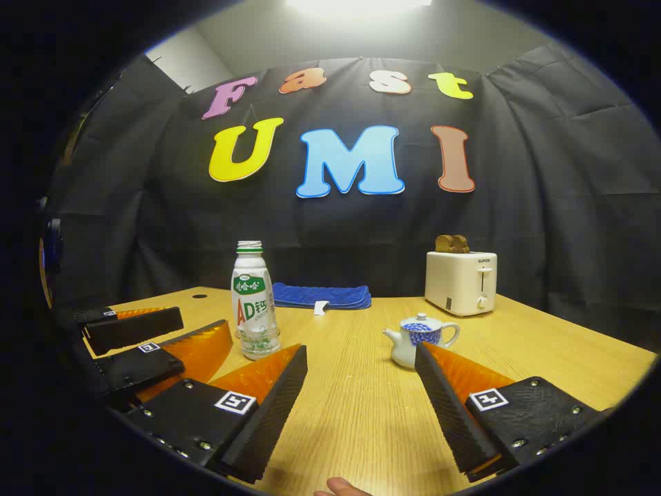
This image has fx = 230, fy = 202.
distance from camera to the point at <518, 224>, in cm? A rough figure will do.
approx. 55 centimetres

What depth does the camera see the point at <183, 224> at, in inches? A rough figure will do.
approx. 31 inches

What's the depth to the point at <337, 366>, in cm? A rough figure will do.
approx. 27 centimetres

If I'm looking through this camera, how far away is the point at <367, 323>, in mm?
approx. 454 millimetres

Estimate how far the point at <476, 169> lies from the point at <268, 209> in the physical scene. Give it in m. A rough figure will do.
approx. 0.79 metres

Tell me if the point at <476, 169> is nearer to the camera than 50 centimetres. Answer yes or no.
no

